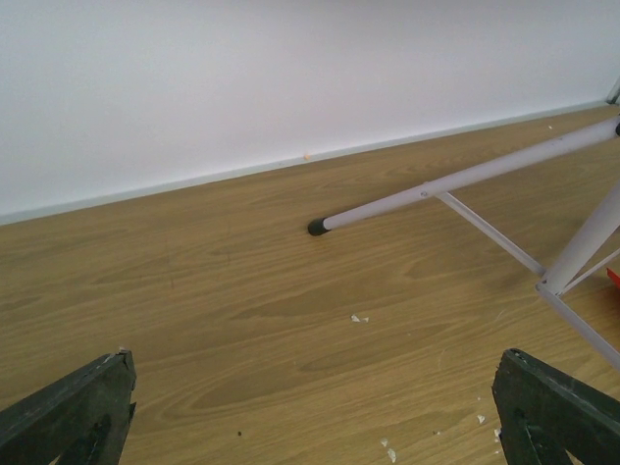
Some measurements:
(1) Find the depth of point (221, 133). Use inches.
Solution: approx. 20 inches
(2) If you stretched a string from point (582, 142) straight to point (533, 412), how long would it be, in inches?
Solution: approx. 10 inches
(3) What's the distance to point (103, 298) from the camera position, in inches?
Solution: approx. 16 inches
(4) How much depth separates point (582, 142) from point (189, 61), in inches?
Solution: approx. 7 inches
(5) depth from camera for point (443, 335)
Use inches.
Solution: approx. 15 inches
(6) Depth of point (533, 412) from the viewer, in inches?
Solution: approx. 3 inches
